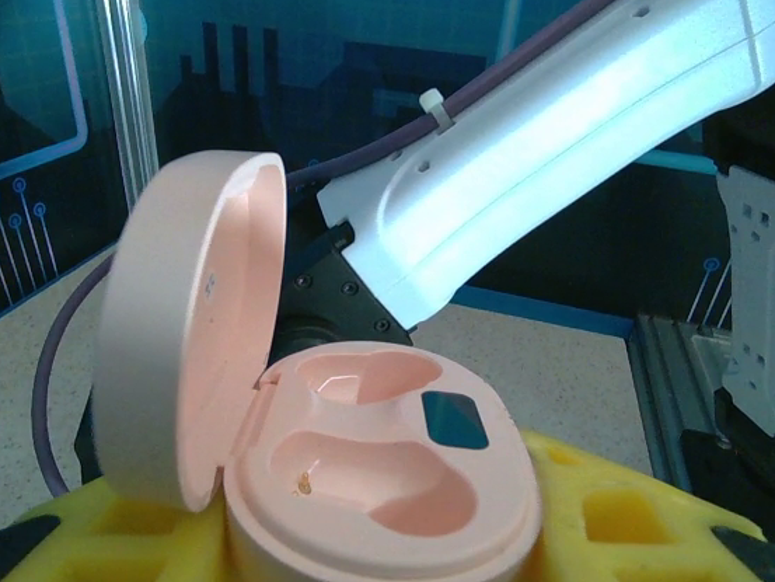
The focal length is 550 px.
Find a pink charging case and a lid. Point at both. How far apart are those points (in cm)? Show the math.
Pink charging case: at (353, 462), depth ~ 6.9 cm
Lid: at (188, 313), depth ~ 4.9 cm
Gap across the image ~ 2.5 cm
Depth gap = 6.9 - 4.9 = 2.0 cm
Straight-line distance = sqrt(gap across the image**2 + depth gap**2) = sqrt(2.5**2 + 2.0**2) = 3.2 cm
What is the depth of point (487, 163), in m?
0.191
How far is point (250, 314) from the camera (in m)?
0.094
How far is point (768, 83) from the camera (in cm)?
19.7
